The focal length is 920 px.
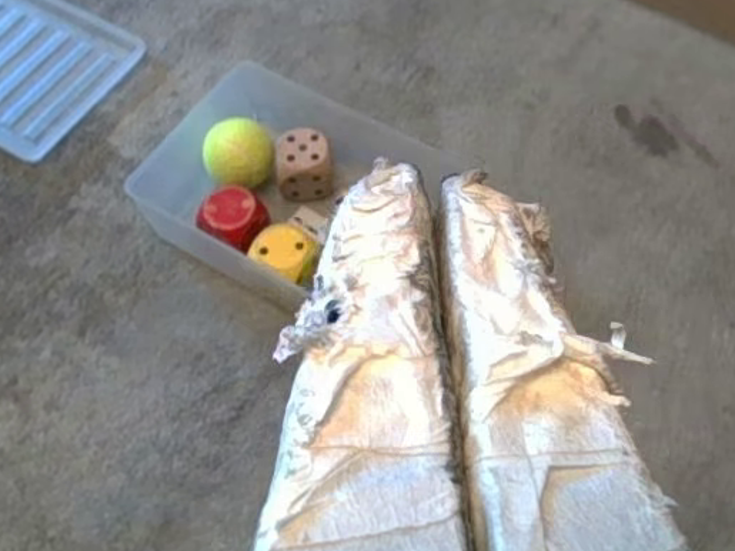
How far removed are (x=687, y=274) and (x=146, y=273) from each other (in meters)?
0.482

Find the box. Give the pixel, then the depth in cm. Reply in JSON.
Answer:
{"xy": [161, 183], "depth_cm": 87.2}

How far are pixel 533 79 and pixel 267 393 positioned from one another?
1.393 feet

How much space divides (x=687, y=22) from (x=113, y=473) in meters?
0.735

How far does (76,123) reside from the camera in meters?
0.910

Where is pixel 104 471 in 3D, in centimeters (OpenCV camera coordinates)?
(-21.2, 15.7, 73.2)

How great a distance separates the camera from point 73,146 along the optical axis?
897 millimetres

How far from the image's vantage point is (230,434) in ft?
2.447

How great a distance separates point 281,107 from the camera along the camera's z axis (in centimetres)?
84.9

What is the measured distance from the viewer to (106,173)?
34.67 inches

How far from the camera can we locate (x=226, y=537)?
704mm

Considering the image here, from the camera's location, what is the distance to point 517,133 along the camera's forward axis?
2.943 feet

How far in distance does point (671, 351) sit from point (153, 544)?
1.475ft

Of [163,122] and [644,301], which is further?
[163,122]

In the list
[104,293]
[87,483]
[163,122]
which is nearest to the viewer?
[87,483]

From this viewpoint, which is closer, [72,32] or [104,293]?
[104,293]

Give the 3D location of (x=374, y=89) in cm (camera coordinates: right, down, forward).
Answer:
(0.5, -18.9, 92.8)

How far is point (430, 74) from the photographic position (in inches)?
36.95
